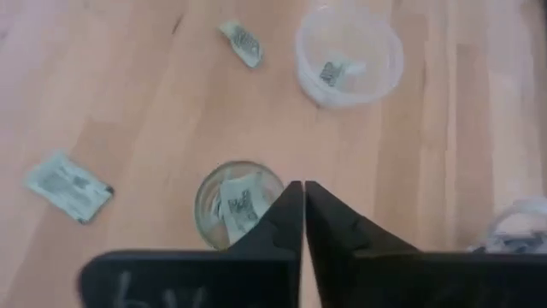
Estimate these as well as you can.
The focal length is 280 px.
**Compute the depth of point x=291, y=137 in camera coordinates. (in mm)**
281mm

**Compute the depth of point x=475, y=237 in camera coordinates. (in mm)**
291mm

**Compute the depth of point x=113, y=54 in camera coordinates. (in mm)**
268mm

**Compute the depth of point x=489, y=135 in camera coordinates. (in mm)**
330mm

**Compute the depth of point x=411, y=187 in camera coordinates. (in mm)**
292mm

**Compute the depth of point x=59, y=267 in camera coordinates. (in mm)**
214mm

